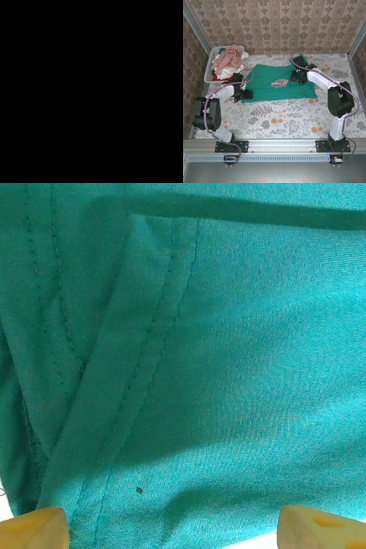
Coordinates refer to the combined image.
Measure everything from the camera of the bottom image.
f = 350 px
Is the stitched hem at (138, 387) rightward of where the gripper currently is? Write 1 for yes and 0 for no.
0

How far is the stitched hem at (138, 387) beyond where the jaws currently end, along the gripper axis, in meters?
0.03m

